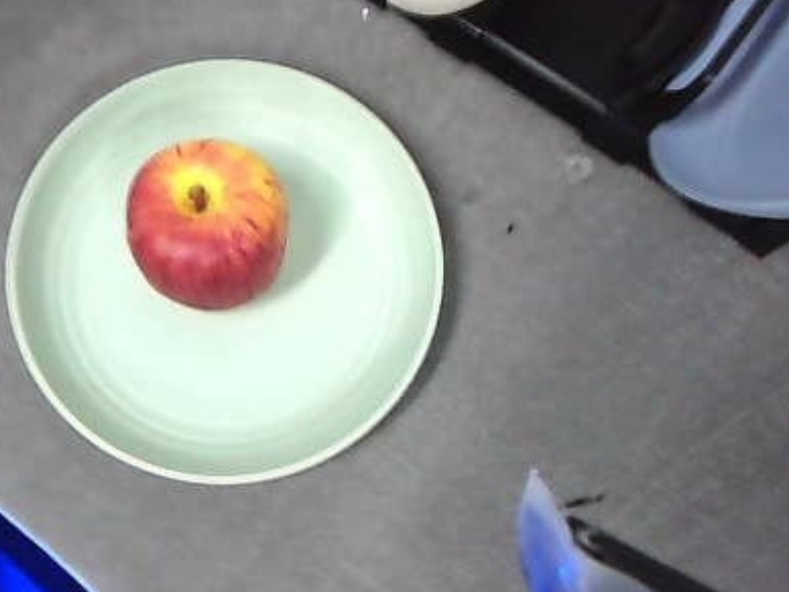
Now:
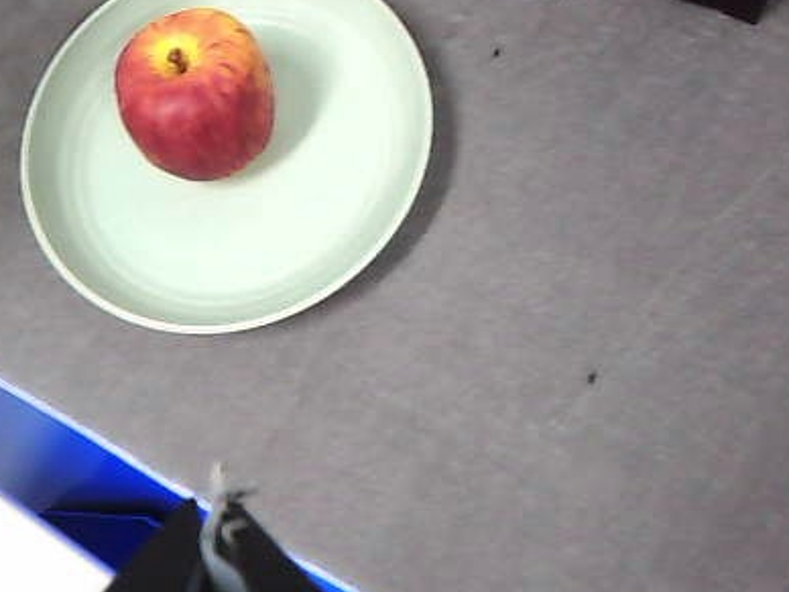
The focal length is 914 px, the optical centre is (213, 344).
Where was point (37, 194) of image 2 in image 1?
[22, 289]
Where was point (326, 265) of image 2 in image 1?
[311, 425]
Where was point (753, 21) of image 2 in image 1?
[760, 254]
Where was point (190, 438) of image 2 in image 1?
[144, 573]
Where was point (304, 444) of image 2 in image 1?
out of view
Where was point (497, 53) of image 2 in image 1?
[511, 229]
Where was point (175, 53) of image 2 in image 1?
[197, 190]
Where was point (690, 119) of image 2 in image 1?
[683, 342]
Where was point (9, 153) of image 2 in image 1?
out of view
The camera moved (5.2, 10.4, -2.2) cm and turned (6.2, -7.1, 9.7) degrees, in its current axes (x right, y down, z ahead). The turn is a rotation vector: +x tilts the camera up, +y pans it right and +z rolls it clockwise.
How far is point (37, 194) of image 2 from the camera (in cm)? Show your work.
Match in image 1: (22, 289)
Lens distortion: small
Without the rotation = (22, 289) rotated by (-6.2, 7.1, -9.7) degrees = (139, 411)
Disparity in y = 411 − 194 = 217 px
Pixels from centre = 411 − 344 = 67 px
Depth = (focal length × move down − pixels from centre × move ahead) / disparity = (914 × 10.4 − 67 × (-2.2)) / 217 = (9505.6 − (-147.4)) / 217 = 9653 / 217 = 44.5 cm
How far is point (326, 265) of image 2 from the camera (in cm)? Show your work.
Match in image 1: (311, 425)
Lens distortion: small
Without the rotation = (311, 425) rotated by (-6.2, 7.1, -9.7) degrees = (451, 500)
Disparity in y = 500 − 265 = 235 px
Pixels from centre = 500 − 344 = 156 px
Depth = (focal length × move down − pixels from centre × move ahead) / disparity = (914 × 10.4 − 156 × (-2.2)) / 235 = (9505.6 − (-343.2)) / 235 = 9848.8 / 235 = 41.9 cm
